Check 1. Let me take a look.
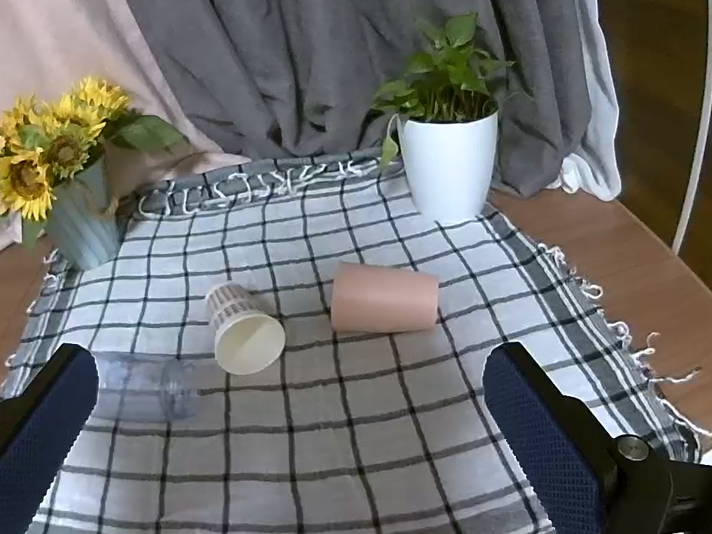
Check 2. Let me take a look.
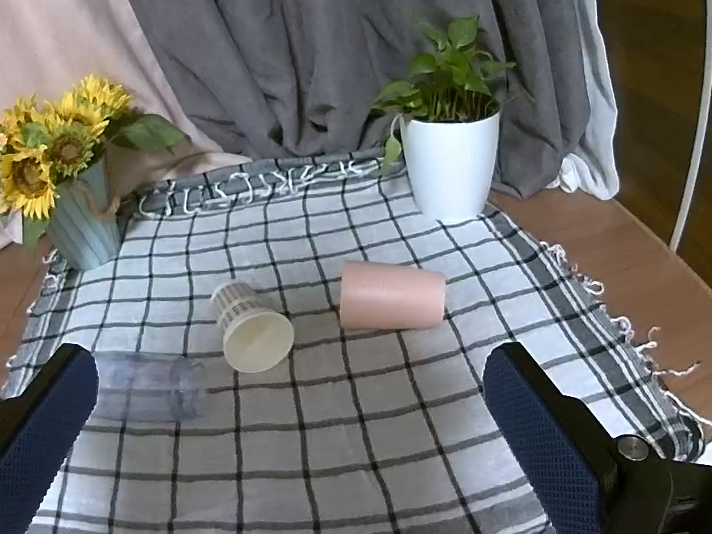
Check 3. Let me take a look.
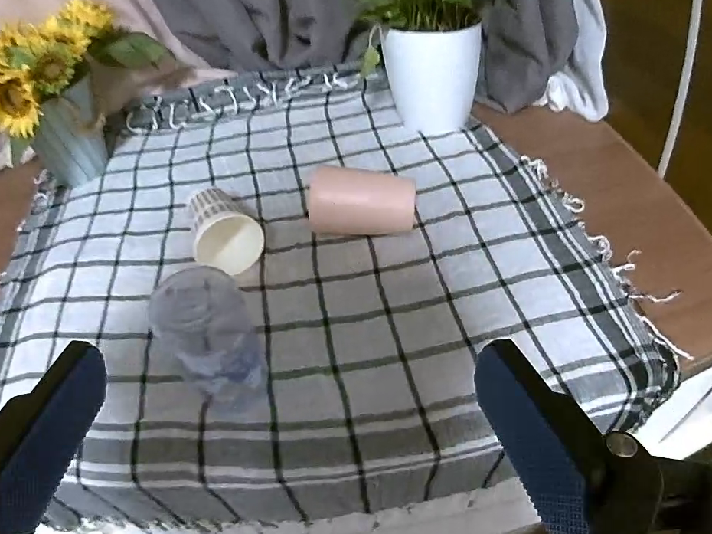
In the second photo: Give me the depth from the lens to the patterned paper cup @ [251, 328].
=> 450 millimeters
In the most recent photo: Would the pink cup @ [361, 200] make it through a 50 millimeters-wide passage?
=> no
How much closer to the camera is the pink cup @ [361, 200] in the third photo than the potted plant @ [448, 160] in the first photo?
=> 110 millimeters
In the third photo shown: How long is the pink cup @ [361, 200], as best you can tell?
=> 109 millimeters
